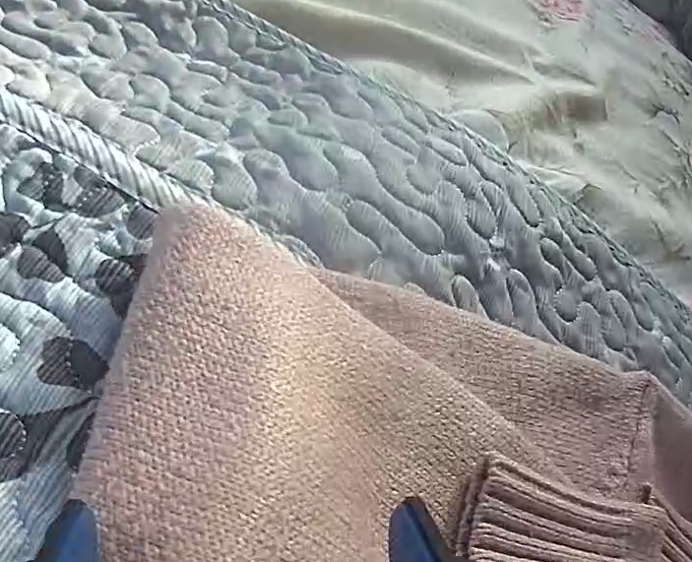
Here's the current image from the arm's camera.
Estimate depth: point (113, 369). Give it in metres. 0.145
Need depth of point (510, 33) from the camera. Give it in metres. 0.458
Where along the depth axis is point (104, 195), counting from the camera? Give it in metres. 0.202
